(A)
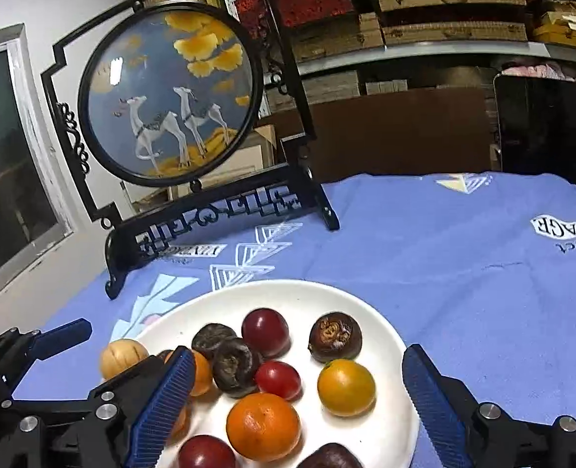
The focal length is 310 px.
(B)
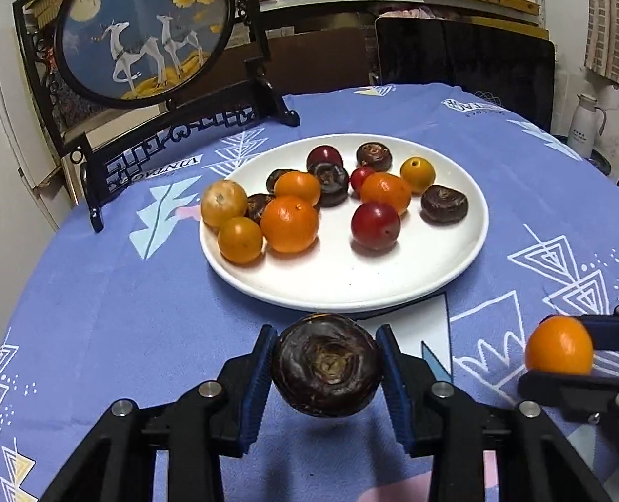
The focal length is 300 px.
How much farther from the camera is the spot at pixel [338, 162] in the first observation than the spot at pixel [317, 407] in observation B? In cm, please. 106.4 centimeters
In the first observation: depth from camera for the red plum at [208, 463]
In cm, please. 13.0 centimeters
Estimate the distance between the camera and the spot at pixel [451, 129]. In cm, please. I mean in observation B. 40.9 centimeters
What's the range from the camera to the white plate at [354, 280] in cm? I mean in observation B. 22.2 centimeters
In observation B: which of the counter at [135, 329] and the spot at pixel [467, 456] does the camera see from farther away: the counter at [135, 329]
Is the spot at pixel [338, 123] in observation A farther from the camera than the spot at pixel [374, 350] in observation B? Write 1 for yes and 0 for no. 1
